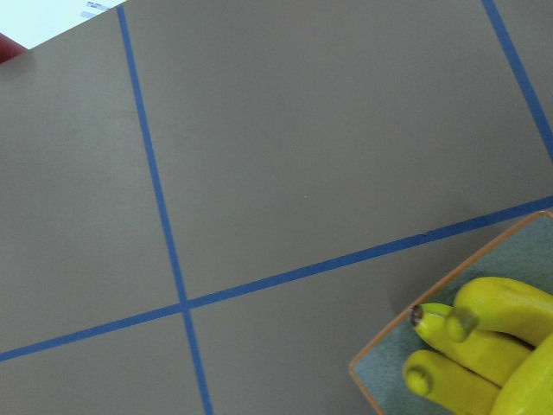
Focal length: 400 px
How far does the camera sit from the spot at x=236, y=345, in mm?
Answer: Depth: 448 mm.
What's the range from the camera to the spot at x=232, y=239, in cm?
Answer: Approximately 46.2 cm.
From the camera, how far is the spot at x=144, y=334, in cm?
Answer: I'd say 47.6 cm.
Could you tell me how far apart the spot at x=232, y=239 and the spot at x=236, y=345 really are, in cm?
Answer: About 11.8 cm, straight-line.
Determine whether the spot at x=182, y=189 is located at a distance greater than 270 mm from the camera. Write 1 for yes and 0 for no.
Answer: 1
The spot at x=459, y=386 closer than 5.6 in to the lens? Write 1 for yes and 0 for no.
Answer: 0
